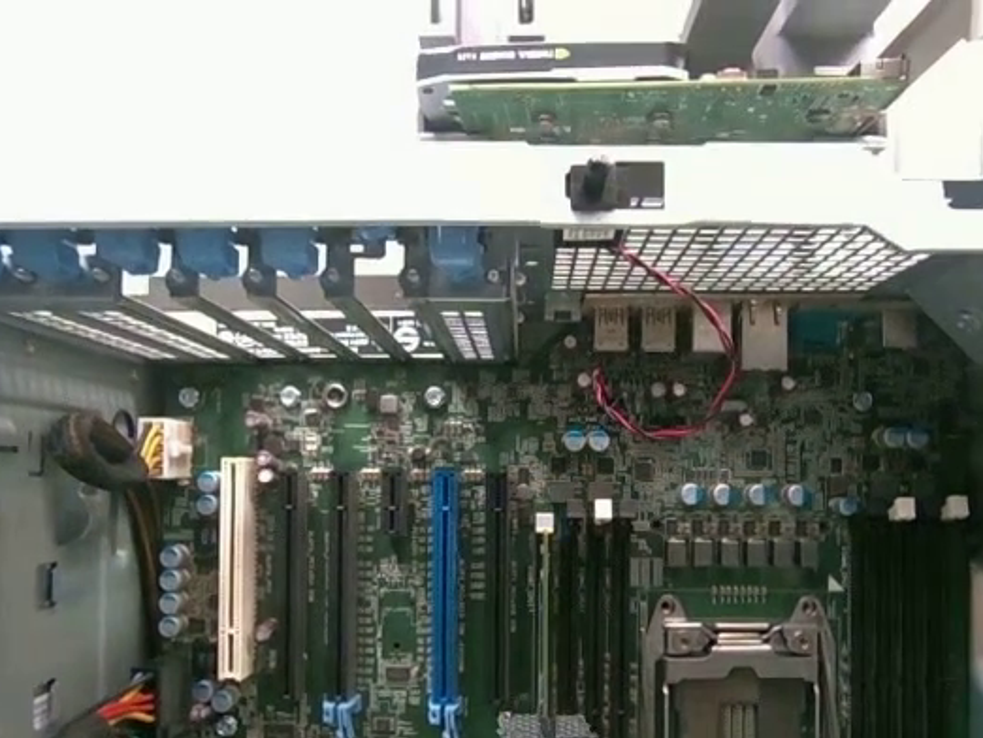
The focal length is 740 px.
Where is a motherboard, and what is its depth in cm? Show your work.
Position in the image: (420, 554)
Opposite edges: (165, 601), (849, 566)
Size in the image = sqrt((849 - 165)^2 + (601 - 566)^2) = 685 px
Physical size: about 27.4 cm
Depth = focal length * physical size / size in the image = 740 * 27.4 / 685 = 29.6 cm
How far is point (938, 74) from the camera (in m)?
0.209
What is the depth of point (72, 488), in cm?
25.2
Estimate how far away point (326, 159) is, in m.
0.150
